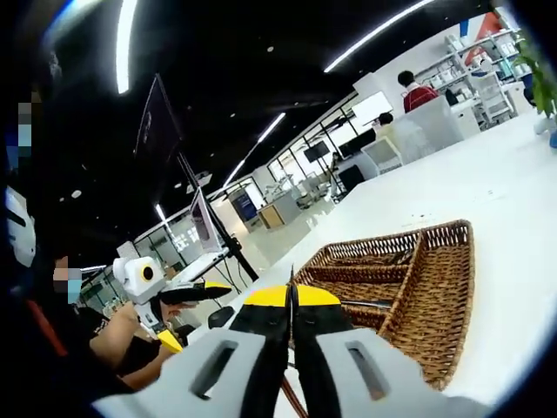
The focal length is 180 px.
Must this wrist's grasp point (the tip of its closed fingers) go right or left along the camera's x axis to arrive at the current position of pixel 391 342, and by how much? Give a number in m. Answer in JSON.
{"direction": "right", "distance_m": 0.113}

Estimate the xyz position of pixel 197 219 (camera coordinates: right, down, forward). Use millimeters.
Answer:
(-400, 63, 748)

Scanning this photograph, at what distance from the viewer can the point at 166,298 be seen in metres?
0.24

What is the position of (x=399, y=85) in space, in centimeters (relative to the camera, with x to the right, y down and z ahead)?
(274.4, -294.1, 320.5)

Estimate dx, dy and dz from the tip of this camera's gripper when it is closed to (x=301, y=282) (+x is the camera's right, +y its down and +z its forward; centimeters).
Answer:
(2.0, 12.2, 26.5)

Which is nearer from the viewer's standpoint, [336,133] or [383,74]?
[383,74]

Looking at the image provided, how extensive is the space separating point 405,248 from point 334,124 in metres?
5.53

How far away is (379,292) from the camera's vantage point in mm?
250

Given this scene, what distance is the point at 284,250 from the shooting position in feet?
10.27

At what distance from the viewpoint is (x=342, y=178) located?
3802mm

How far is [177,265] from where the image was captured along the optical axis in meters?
4.49

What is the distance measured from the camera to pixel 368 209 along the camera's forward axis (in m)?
0.62

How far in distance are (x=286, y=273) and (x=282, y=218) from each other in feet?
13.41

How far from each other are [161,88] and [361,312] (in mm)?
773

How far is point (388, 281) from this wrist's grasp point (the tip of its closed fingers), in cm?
20.8

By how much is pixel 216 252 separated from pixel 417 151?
1.17 meters

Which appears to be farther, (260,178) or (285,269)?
(260,178)

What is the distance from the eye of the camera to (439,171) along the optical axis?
1.598ft

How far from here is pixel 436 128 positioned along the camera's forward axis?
27.88 inches

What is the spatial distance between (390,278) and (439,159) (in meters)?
0.66

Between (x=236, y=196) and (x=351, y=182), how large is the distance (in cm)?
335.3

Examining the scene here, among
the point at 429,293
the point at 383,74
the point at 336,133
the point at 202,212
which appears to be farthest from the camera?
the point at 336,133

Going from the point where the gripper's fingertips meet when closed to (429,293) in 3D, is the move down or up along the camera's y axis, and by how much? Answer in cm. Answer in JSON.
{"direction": "down", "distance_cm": 6.7}

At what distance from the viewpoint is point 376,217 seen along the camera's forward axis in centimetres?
52.6

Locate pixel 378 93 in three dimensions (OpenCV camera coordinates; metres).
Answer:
(1.398, -1.723, 2.215)

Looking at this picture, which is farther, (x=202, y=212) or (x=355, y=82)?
(x=355, y=82)

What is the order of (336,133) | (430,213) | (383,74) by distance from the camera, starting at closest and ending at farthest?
(430,213), (383,74), (336,133)
